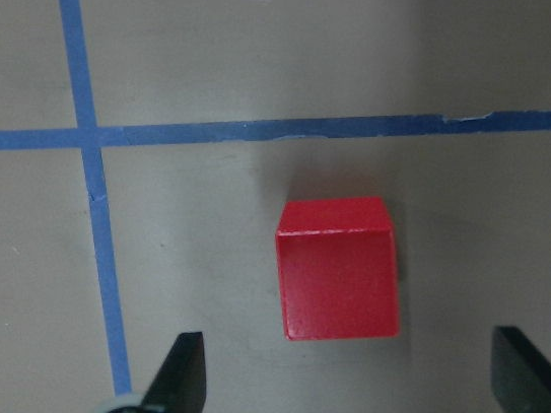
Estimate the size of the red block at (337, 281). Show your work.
Actual size: about 6.3 cm
Edge pixels: (333, 200), (340, 337)
Size in the image = sqrt((340 - 333)^2 + (337 - 200)^2) = 137 px
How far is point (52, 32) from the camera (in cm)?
22.6
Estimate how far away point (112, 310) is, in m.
0.253
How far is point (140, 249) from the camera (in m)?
0.246
